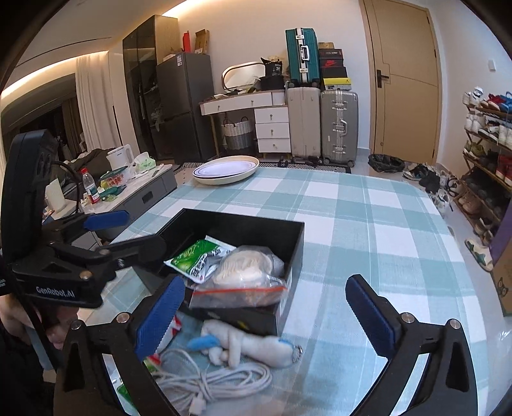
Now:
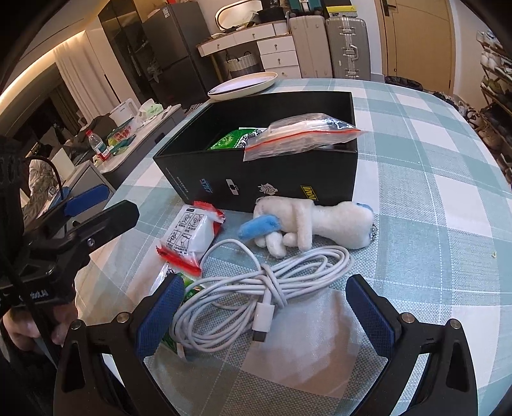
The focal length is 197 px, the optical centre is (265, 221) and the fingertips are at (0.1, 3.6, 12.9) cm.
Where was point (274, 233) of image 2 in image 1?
[215, 348]
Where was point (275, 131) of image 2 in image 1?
[219, 279]
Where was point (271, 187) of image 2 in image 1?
[215, 314]
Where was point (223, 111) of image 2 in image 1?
[195, 217]
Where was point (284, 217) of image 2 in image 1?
[222, 340]
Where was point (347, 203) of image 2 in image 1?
[271, 337]
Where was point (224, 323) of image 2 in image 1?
[173, 401]
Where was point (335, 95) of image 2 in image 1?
[288, 226]
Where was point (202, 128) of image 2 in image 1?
[174, 231]
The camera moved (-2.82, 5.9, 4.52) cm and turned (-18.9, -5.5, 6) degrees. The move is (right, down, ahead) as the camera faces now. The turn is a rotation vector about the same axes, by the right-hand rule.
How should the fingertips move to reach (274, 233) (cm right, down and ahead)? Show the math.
Same point in image 1: (215, 348)
Lens distortion: too large to triangulate
Depth by eye ≈ 14.7 cm
Right of the camera = (x − centre x) × depth ÷ focal length = (274 − 265) × 14.7 ÷ 197 = 0.7 cm
Down from the camera = (y − centre y) × depth ÷ focal length = (233 − 221) × 14.7 ÷ 197 = 0.9 cm
Offset = (right, down, depth) − fingertips = (0.7, 0.9, 14.7) − (0.1, 3.6, 12.9) = (0.6, -2.7, 1.8) cm
If I closed now, would that point be between the fingertips? no
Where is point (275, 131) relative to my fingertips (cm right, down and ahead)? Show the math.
Same point in image 1: (219, 279)
Lens distortion: too large to triangulate
Depth by eye ≈ 12.0 cm
Right of the camera ≈ 0.6 cm
Down from the camera ≈ -5.9 cm
Offset = (right, down, depth) − fingertips = (0.6, -5.9, 12.0) − (0.1, 3.6, 12.9) = (0.5, -9.5, -0.9) cm
If I closed now, would that point be between the fingertips? no
